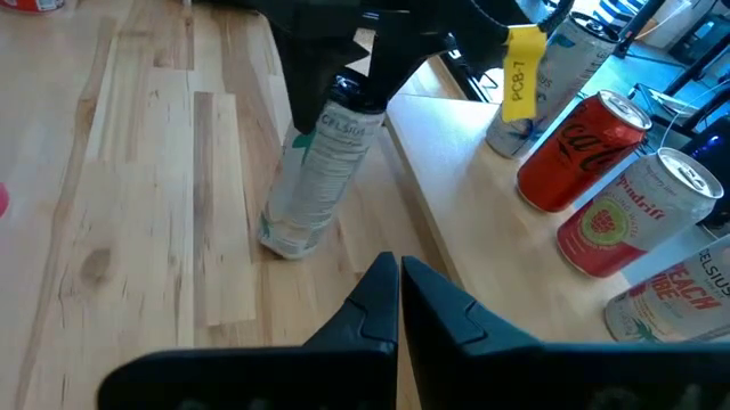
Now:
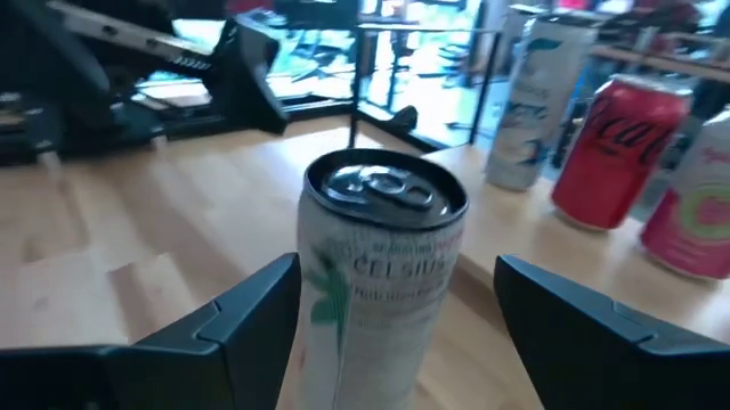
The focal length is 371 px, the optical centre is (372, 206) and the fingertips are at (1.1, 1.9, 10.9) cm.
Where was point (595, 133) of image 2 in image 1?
[561, 131]
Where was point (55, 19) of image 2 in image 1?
out of view
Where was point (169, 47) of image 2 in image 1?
out of view
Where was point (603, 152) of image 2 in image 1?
[559, 147]
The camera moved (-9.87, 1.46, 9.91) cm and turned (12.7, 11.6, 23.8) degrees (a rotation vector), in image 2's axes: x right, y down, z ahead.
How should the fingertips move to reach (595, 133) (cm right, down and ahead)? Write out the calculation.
Same point in image 1: (561, 131)
Lens distortion: small
Corrected for the turn = (561, 131) rotated by (-12.7, -11.6, -23.8) degrees = (446, 167)
Shift in x = 446 − 595 = -149 px
Pixels from centre = 446 − 372 = 74 px
Depth = (focal length × move right − pixels from centre × move ahead) ÷ shift = (371 × (-9.87) − 74 × 9.91) ÷ (-149) = (-3661.77 − 733.34) ÷ (-149) = -4395.11 ÷ (-149) = 29.5 cm
Right of the camera ≈ 18.0 cm
Down from the camera ≈ -5.8 cm
Offset = (right, down, depth) − fingertips = (18.0, -5.8, 29.5) − (1.1, 1.9, 10.9) = (16.9, -7.7, 18.6) cm
If I closed now, would that point be between the fingertips? no
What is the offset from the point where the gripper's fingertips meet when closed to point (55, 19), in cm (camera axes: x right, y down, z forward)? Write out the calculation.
Same point in image 1: out of view, so can't triangulate
Depth by eye ≈ 12.7 cm
Right of the camera ≈ -11.0 cm
Down from the camera ≈ -6.5 cm
Offset = (right, down, depth) − fingertips = (-11.0, -6.5, 12.7) − (1.1, 1.9, 10.9) = (-12.1, -8.4, 1.8) cm
If I closed now, would that point be between the fingertips? no
